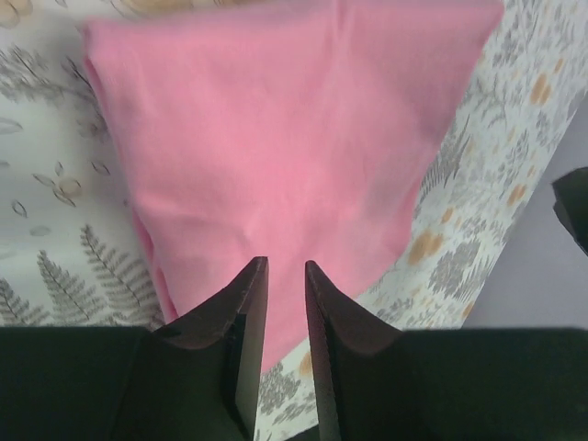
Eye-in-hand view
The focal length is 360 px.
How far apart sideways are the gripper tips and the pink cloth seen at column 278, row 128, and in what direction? Measured left/right from the fingertips, the pink cloth sits 0.3 cm left.
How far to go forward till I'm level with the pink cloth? To be level with the pink cloth, the gripper must still advance 8.3 cm.
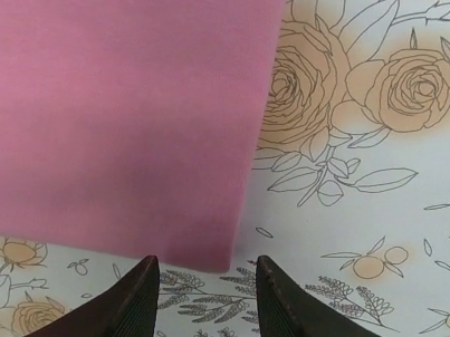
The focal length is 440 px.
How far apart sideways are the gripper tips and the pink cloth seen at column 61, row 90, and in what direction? Measured left/right from the fingertips, the pink cloth sits 4.3 cm left.
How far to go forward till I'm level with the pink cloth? To be level with the pink cloth, the gripper must still advance 3.1 cm.
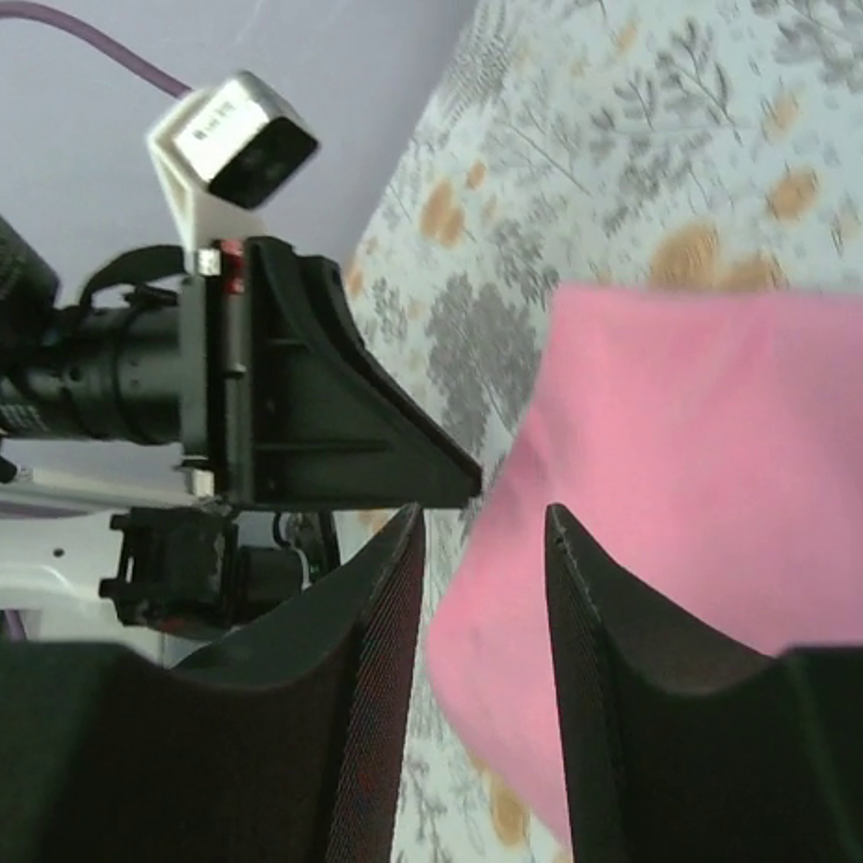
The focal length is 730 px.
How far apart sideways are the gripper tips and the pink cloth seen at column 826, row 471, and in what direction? Measured left/right from the fingertips, the pink cloth sits 10.2 cm right.
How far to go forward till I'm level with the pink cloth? To be level with the pink cloth, the gripper must still advance 4.9 cm.
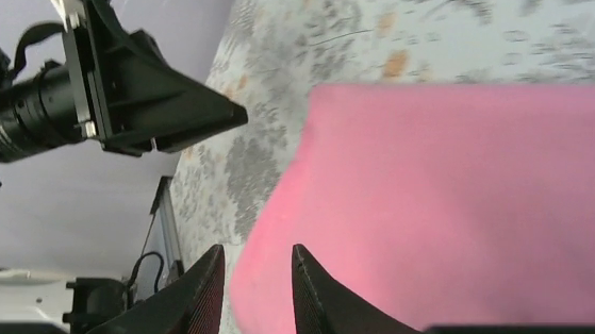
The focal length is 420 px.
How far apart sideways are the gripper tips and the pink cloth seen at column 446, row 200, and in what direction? Measured left/right from the fingertips, the pink cloth sits 9.9 cm right.
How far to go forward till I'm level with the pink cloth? To be level with the pink cloth, the gripper must still advance 6.0 cm.
